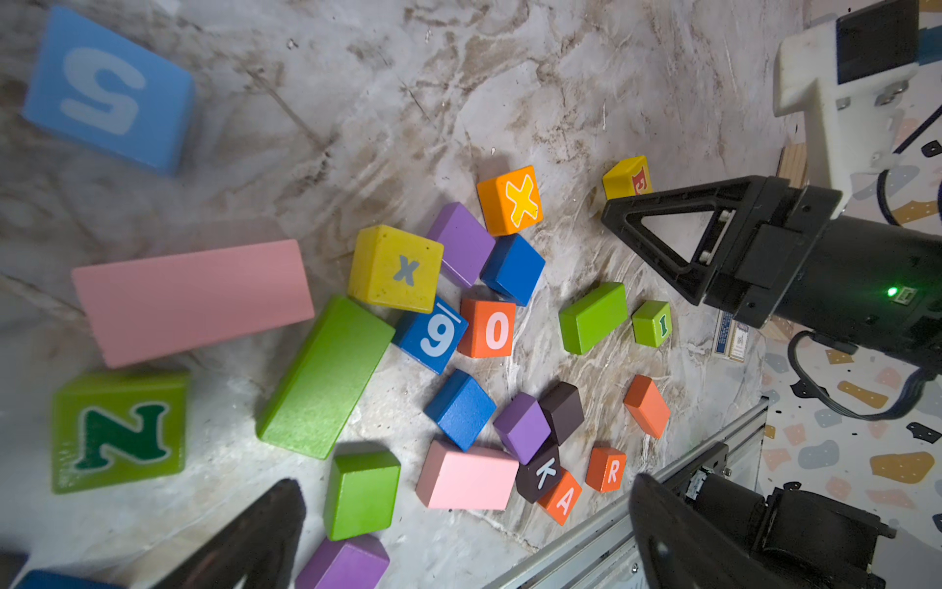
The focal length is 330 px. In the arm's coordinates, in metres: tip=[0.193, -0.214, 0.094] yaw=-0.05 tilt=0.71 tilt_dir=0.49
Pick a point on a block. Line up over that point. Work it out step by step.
Block: pixel (162, 305)
Where the gripper would land: (364, 395)
Gap right in the image ≈ -0.069 m
Gap up in the image ≈ 0.049 m
Image right, in the arm's axes = (cos(yaw), sin(yaw)) = (cos(-0.05), sin(-0.05)) = (0.999, -0.050)
Image up, in the arm's axes = (-sin(yaw), cos(yaw)) = (0.050, 0.999)
Move = gap right · image right + gap up · image up = -0.069 · (0.999, -0.050) + 0.049 · (0.050, 0.999) = (-0.066, 0.052) m
Goal = tip + move = (0.193, -0.214) + (-0.066, 0.052) = (0.127, -0.162) m
Distance to move = √((-0.066)² + 0.052²) = 0.084 m
Lined up before the move (within 0.02 m)? 0.084 ≥ 0.02, so no
